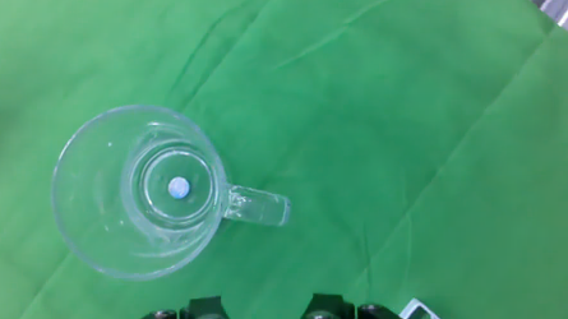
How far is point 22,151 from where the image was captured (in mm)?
427

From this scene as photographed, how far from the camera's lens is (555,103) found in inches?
16.81

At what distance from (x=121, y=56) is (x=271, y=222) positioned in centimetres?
16.7

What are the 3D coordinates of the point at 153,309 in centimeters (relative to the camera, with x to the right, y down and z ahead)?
(-9.5, 11.0, 42.4)

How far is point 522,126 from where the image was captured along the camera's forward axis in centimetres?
42.8

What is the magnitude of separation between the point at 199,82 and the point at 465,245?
23.1cm

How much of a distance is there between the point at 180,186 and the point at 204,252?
0.169ft

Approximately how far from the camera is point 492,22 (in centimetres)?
42.9

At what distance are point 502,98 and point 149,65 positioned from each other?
263 mm

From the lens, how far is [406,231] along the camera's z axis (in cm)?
42.9

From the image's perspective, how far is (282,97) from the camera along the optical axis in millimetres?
430

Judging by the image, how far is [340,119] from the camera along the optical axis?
430mm

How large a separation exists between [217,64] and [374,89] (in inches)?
4.69

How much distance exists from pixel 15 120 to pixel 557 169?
0.401 metres

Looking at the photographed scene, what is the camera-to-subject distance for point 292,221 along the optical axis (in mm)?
428

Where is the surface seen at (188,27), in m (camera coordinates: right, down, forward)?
(-0.072, -0.099, 0.430)

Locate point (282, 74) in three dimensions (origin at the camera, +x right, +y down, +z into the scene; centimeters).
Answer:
(-0.1, -6.4, 43.0)

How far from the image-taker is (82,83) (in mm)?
428
